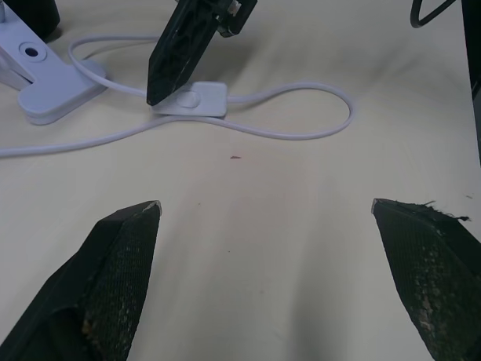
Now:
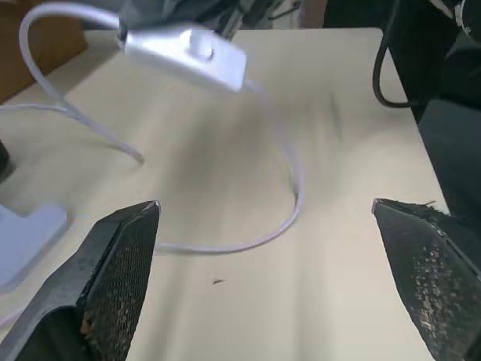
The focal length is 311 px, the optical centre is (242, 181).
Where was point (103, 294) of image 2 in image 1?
on the gripper
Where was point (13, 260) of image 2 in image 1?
[53, 97]
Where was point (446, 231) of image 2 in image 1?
on the gripper
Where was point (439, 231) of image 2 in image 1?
on the gripper
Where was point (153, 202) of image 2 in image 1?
on the gripper
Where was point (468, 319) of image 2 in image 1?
on the gripper
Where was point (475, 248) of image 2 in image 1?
on the gripper
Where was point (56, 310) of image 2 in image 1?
on the gripper
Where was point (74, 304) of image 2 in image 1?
on the gripper
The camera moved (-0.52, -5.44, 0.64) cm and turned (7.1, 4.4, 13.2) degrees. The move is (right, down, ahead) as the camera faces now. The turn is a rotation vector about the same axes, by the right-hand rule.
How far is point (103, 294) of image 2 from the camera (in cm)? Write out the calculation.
Same point in image 1: it moves with the camera, so can't triangulate
Estimated depth: about 6.2 cm
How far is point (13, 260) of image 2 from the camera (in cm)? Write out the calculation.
Same point in image 1: (53, 97)
Lens distortion: small
With the camera's turn undone = (53, 97) rotated by (-7.1, -4.4, -13.2) degrees = (12, 183)
Disparity in y = 183 - 260 = -77 px
Pixels from centre = 183 - 181 = 2 px
Depth = (focal length * move down - pixels from centre * move ahead) / disparity = (311 * (-5.44) - 2 * 0.64) / (-77) = (-1691.84 - 1.28) / (-77) = -1693.12 / (-77) = 22.0 cm
